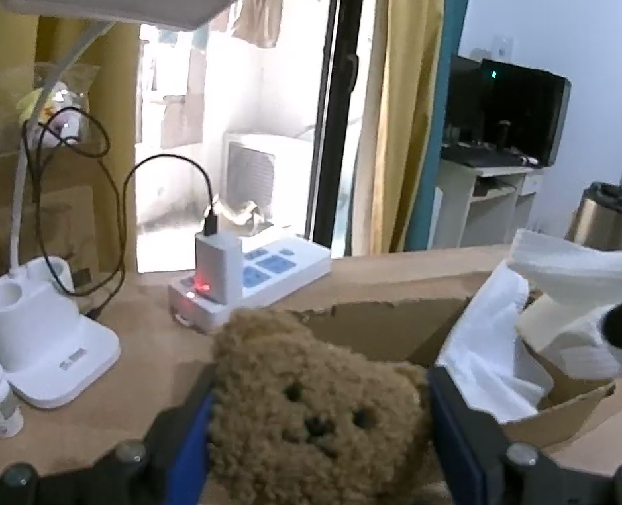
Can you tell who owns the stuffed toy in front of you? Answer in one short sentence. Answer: No, I can't tell from the photo who owns it.
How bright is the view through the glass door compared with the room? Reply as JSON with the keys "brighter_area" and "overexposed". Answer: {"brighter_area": "outside the door", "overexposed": true}
What is the Euclidean distance between the white desk lamp at pixel 59,335 and the brown teddy bear at pixel 318,421? (in meters) Answer: 0.288
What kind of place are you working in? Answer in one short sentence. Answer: I'm at a light brown tabletop in a room with curtains and a glass door.
What distance is the brown teddy bear at pixel 318,421 from the camera at? (in meters) Answer: 0.091
